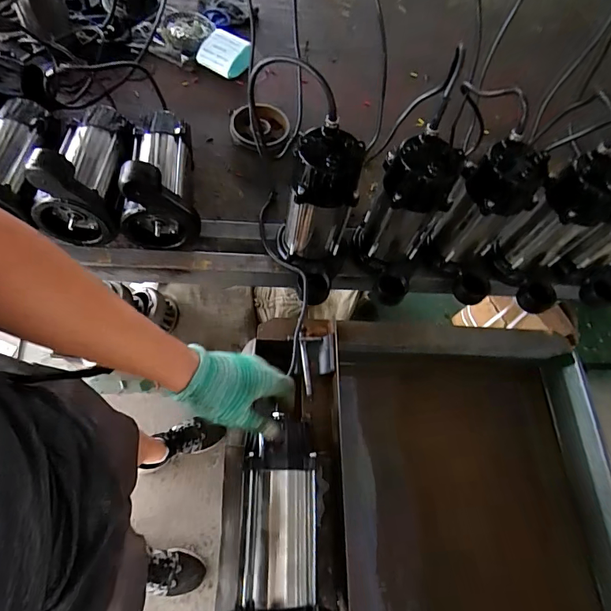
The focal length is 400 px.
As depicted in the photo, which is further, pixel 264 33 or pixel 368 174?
pixel 264 33

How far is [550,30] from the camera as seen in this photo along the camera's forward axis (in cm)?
117.5

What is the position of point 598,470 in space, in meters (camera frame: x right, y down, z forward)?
(0.476, 0.268, 0.652)

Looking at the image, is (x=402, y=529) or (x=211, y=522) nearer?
(x=402, y=529)

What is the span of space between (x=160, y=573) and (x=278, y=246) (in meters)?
0.937

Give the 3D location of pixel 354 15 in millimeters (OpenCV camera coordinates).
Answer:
(128, -759, 1050)

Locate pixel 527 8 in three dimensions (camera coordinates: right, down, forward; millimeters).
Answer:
(617, -824, 1114)

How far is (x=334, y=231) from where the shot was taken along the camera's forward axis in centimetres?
64.2

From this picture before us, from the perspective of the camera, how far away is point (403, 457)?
74.3cm

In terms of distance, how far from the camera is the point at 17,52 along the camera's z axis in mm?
743

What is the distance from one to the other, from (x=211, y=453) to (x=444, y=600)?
808mm

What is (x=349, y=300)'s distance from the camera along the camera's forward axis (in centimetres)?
137.8

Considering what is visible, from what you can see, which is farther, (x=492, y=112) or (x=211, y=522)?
(x=211, y=522)

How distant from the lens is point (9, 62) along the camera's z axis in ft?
2.336

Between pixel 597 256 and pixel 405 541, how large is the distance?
595 millimetres

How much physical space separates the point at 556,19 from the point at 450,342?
1113 mm

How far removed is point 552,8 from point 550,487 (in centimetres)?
126.0

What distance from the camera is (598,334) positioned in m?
1.582

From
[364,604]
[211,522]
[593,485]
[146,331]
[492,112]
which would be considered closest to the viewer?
[146,331]

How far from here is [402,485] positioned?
0.723 m

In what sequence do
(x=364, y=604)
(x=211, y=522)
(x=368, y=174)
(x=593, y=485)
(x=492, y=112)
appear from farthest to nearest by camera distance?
(x=211, y=522), (x=492, y=112), (x=368, y=174), (x=593, y=485), (x=364, y=604)

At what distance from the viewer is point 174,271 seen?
68.0 centimetres
